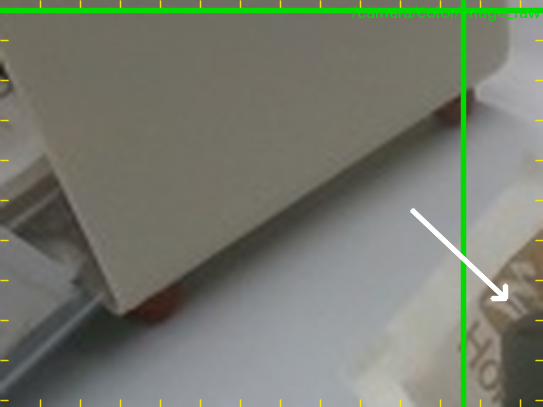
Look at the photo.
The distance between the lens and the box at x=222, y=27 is 23.7 cm.
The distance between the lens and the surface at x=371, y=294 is 25.9 cm.
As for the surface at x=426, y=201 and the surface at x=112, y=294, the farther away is the surface at x=426, y=201.
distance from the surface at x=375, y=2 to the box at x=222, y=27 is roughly 5.0 cm
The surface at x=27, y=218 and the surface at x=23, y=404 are 5.5 cm apart.
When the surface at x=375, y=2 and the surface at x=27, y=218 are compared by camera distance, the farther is the surface at x=375, y=2.
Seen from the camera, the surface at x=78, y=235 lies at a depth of 24.1 cm.
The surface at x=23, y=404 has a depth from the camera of 25.5 cm.
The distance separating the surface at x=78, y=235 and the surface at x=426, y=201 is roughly 10.4 cm.
